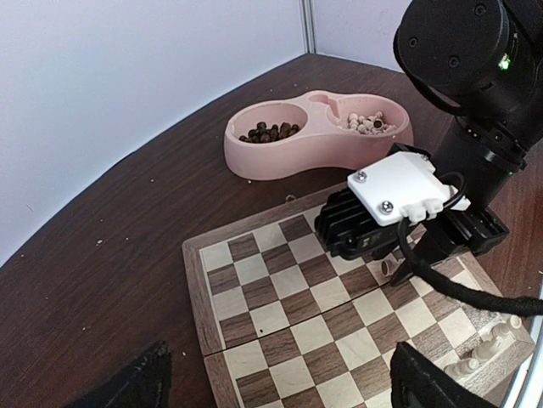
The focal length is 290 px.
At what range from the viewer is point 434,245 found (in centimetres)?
17.6

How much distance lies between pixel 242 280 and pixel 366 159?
0.778ft

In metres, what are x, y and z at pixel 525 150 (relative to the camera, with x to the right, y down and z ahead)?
(0.156, -0.039, 0.132)

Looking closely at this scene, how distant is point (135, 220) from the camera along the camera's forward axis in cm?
39.8

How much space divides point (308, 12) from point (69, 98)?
0.696 meters

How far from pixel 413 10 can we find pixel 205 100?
61.4 cm

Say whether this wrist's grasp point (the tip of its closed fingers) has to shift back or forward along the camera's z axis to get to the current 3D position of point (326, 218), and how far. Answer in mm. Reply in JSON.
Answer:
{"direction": "forward", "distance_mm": 56}

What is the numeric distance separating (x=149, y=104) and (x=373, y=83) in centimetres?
50.1

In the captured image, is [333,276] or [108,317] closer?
[333,276]

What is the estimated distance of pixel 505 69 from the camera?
0.084 metres

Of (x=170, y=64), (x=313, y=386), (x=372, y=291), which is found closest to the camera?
(x=313, y=386)

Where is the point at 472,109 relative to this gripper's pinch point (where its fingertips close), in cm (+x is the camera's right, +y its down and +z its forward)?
(9.6, -10.5, 2.2)

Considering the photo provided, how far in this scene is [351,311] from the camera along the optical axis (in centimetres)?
24.3

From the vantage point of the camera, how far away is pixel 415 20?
0.109 metres

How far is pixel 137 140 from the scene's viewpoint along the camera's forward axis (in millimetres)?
554

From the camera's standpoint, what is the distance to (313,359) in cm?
21.9

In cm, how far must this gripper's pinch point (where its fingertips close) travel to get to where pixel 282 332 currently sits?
15.5

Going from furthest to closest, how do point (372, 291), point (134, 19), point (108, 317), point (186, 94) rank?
point (186, 94) > point (134, 19) > point (108, 317) > point (372, 291)

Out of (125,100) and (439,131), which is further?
(125,100)

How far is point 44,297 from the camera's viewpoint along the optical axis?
320 mm

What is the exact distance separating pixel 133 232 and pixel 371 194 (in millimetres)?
354

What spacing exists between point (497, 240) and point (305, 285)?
0.175m

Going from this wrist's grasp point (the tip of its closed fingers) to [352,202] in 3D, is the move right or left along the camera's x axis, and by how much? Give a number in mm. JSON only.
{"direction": "right", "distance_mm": 38}

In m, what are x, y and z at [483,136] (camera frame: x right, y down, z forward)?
(0.127, -0.048, 0.143)

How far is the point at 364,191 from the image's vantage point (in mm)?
148

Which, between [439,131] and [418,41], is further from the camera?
[439,131]

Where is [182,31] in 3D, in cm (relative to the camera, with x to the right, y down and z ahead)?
(-21.1, -39.4, 51.4)
